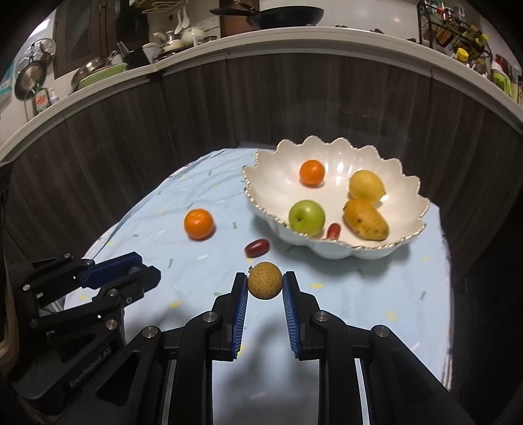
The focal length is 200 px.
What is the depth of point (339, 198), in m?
0.326
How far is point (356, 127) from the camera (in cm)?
46.0
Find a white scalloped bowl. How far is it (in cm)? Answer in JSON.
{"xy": [273, 189], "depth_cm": 33.5}
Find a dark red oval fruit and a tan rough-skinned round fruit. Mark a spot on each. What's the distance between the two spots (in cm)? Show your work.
Dark red oval fruit: at (260, 247), depth ≈ 25.6 cm
Tan rough-skinned round fruit: at (265, 279), depth ≈ 11.2 cm
Offset in the image plane ≈ 0.6 cm
Depth offset = 25.6 - 11.2 = 14.4 cm
Straight-line distance = √(offset in the image plane² + depth offset²) = √(0.6² + 14.4²) = 14.4 cm
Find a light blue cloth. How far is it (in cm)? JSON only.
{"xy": [402, 291], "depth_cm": 19.6}
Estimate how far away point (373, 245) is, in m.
0.241
